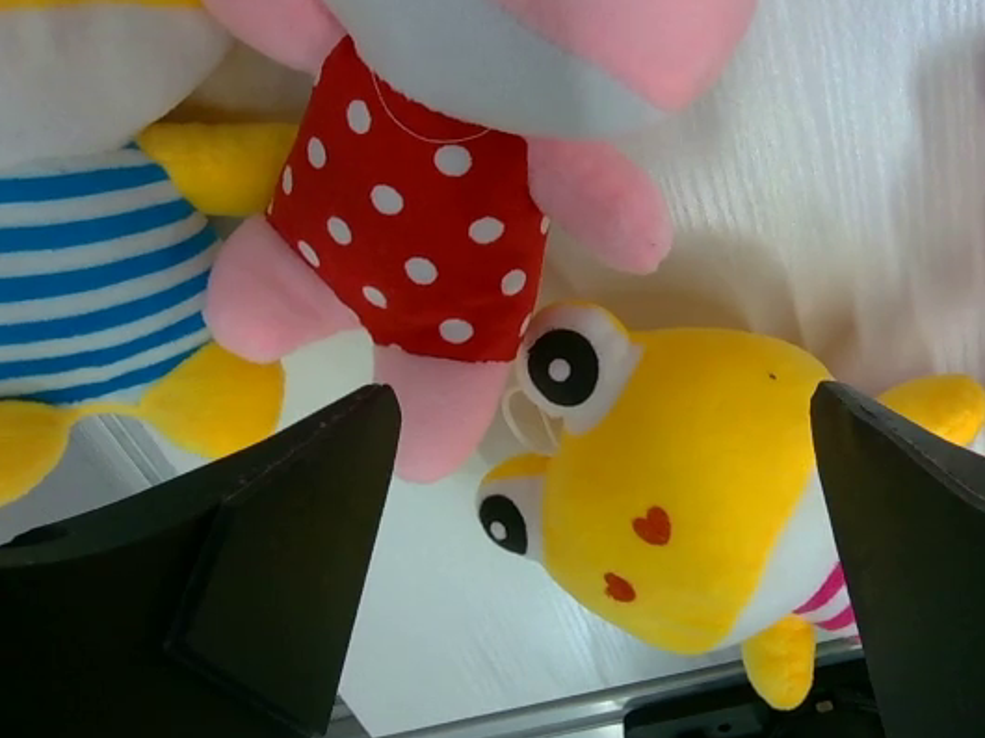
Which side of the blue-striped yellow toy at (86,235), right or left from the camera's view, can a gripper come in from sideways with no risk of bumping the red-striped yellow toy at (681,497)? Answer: Left
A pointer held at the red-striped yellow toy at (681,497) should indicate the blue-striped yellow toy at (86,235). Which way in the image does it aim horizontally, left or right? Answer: Left
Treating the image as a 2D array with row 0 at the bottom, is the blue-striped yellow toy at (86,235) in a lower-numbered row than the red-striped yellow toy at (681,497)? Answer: No
